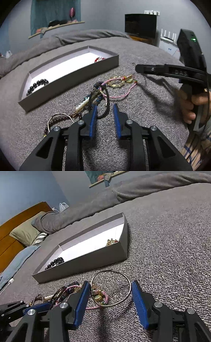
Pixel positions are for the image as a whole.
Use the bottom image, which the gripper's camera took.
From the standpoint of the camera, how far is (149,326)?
0.061 meters

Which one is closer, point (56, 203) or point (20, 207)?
point (20, 207)

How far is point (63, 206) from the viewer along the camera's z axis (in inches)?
82.65

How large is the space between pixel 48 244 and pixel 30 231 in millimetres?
693

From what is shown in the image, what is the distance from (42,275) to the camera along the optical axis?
27.1 centimetres

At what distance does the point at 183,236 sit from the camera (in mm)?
156

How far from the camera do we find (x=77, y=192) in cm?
221.2

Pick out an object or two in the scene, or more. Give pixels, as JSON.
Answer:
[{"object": "large silver hoop", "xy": [111, 290]}]

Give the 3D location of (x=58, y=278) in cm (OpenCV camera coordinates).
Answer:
(-11.5, 5.4, 25.8)

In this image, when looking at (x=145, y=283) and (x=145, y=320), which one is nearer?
(x=145, y=320)

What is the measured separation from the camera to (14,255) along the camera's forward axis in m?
1.071

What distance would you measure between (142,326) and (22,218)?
1.863 metres

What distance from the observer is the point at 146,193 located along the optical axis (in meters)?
0.591

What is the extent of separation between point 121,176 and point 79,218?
1.658 meters

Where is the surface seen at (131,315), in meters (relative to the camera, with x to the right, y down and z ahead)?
(0.029, 0.067, 0.112)

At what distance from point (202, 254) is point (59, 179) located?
2.897 m

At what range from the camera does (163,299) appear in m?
0.106

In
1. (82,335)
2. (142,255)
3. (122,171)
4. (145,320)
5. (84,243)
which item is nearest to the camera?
(145,320)
